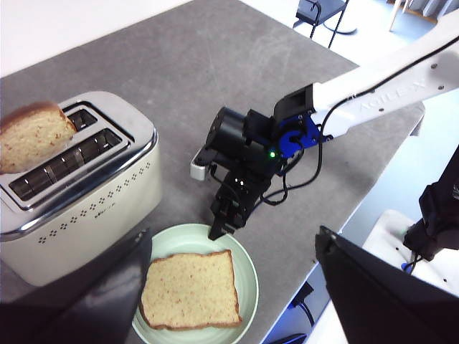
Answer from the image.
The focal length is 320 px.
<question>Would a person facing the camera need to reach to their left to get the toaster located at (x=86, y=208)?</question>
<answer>no</answer>
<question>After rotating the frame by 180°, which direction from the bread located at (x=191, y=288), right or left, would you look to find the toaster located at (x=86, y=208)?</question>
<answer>right</answer>
